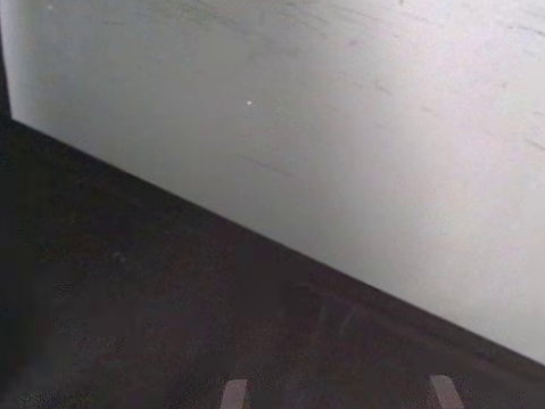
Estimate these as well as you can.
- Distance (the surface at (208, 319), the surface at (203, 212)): 0.151 metres
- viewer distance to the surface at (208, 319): 0.328 metres
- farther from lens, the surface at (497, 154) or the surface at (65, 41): The surface at (65, 41)
